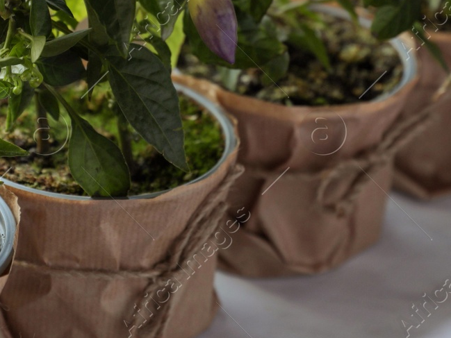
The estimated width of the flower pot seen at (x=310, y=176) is 12.1 centimetres.
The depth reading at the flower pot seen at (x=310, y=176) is 70.4 centimetres.
